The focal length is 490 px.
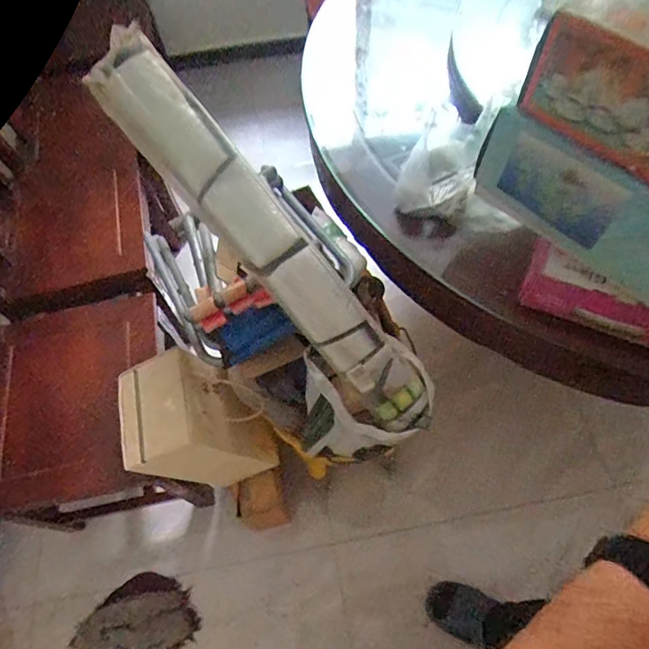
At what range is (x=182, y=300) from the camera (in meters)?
1.035

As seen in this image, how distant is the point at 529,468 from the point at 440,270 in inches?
33.46

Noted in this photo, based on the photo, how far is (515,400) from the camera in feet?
4.756

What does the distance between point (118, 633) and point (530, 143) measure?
1.500 m

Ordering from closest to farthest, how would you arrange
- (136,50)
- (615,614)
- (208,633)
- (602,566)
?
(615,614) → (602,566) → (136,50) → (208,633)

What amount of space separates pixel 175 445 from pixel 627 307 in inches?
31.64

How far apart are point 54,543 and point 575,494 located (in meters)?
1.609

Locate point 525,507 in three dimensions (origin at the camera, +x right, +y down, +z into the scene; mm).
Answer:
(631, 572, 1538)

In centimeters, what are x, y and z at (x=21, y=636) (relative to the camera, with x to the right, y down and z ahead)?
(-83.8, 86.3, 136.0)

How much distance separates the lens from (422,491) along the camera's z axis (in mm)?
1519

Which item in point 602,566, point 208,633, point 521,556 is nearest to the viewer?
point 602,566

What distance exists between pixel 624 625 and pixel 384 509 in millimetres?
1348

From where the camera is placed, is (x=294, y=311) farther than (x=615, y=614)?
Yes

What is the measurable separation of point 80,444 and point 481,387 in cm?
112.0

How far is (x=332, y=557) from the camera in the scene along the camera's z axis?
146.0 cm

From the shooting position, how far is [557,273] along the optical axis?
0.782 m

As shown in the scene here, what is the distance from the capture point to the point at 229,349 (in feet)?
2.918

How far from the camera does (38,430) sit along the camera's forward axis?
1.206 m

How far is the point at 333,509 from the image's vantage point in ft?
4.841

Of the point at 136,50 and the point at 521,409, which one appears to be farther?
the point at 521,409

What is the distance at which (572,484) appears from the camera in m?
1.541

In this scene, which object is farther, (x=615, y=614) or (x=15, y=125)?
(x=15, y=125)

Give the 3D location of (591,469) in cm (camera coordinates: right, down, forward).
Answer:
(82.6, 44.9, 152.1)
